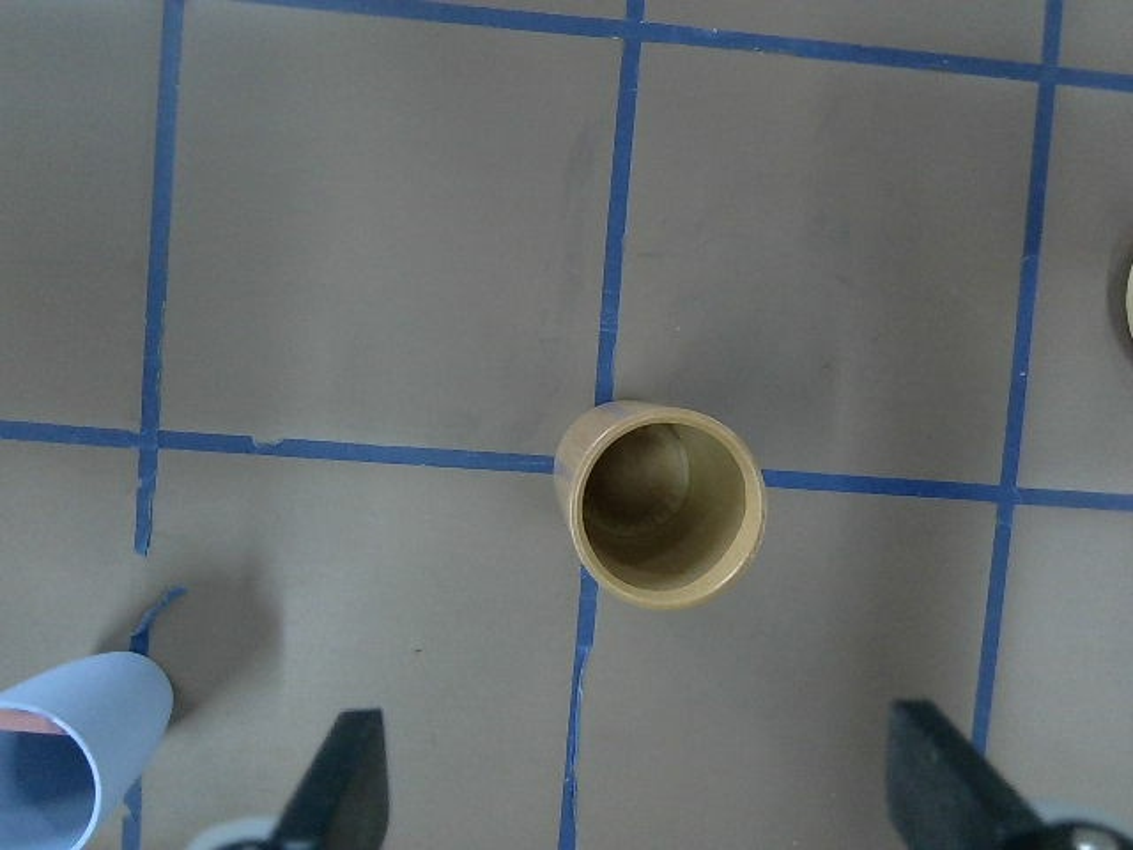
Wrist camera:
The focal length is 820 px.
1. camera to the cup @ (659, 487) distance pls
45.0 cm
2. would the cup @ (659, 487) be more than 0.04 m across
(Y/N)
Y
